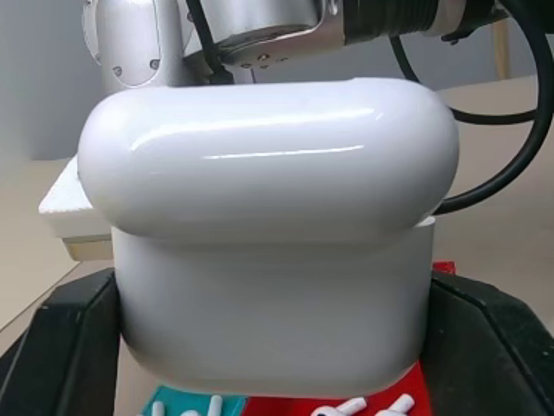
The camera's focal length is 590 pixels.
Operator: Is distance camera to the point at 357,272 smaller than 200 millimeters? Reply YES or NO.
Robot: YES.
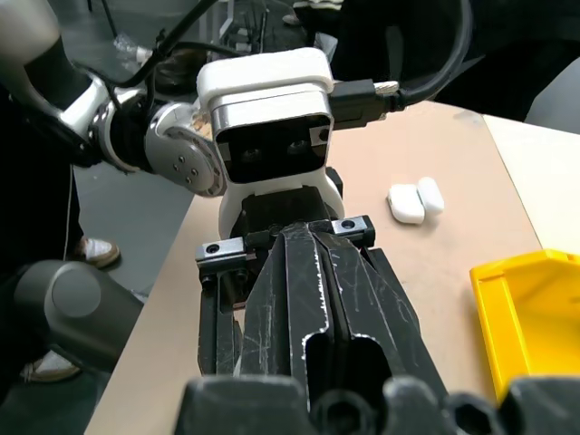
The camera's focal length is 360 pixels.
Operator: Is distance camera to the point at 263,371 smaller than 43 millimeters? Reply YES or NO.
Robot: NO.
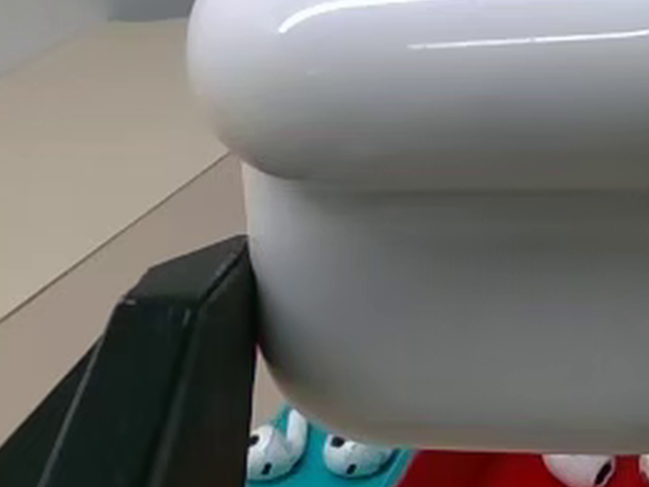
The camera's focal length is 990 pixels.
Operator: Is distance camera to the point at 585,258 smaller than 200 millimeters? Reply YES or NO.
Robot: YES.
